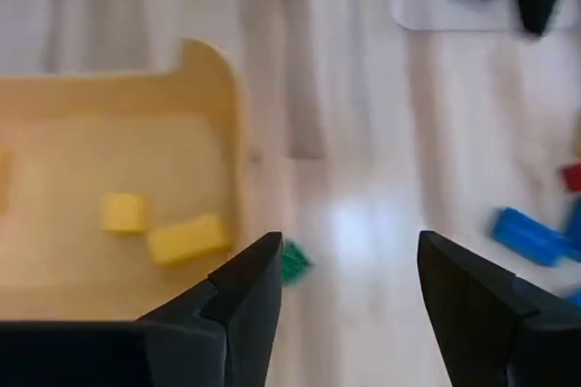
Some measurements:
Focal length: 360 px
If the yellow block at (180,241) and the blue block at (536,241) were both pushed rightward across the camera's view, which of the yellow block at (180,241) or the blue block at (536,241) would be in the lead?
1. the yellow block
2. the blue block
2
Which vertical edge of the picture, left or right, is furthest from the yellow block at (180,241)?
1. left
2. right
2
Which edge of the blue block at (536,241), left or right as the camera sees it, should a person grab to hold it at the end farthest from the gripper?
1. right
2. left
1
